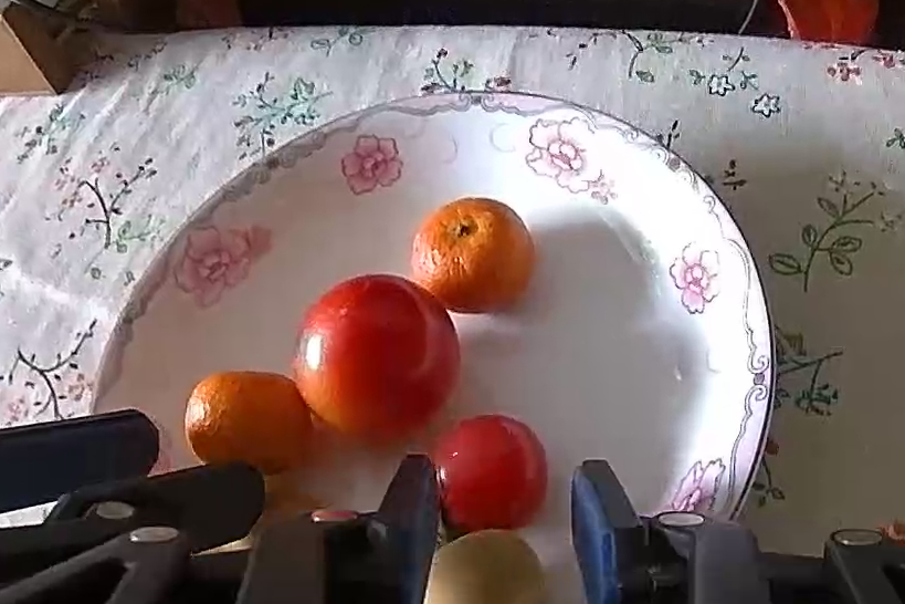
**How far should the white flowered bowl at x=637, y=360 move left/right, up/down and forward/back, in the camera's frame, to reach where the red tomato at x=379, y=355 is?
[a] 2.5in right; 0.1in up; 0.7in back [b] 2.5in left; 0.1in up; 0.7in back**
[b] 2.5in left; 0.1in up; 0.7in back

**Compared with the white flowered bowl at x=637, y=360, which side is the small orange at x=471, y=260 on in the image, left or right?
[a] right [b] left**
[b] left

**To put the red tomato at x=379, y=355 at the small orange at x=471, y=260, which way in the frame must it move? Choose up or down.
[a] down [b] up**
[b] up

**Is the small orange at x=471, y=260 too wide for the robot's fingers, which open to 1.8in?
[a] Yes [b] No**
[b] No

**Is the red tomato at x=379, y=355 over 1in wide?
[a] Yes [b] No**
[a] Yes

